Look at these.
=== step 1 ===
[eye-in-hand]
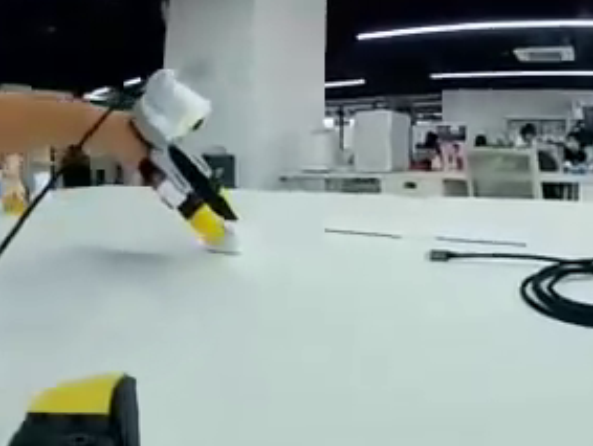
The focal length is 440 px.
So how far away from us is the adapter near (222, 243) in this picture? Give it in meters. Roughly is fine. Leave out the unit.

0.5

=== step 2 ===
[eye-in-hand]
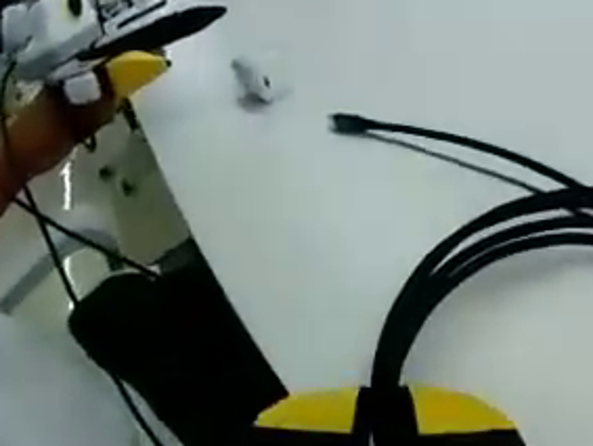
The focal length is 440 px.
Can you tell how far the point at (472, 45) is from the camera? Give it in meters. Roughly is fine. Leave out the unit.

0.3

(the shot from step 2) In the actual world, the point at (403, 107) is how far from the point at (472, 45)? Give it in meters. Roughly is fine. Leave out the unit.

0.1

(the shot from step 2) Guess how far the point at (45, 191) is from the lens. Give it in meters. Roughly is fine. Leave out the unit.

2.5

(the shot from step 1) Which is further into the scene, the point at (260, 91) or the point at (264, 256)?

point at (260, 91)

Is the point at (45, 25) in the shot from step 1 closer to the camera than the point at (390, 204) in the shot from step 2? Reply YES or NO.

NO

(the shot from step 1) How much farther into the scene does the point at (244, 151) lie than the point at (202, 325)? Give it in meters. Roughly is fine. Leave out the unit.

3.0

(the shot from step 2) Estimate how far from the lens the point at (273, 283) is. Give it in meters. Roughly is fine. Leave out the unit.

0.2

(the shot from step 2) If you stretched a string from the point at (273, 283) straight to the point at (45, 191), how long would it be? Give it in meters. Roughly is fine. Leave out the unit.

2.9

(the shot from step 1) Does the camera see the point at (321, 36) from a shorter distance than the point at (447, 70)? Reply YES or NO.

YES

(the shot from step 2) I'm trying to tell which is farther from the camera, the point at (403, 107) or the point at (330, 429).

point at (403, 107)

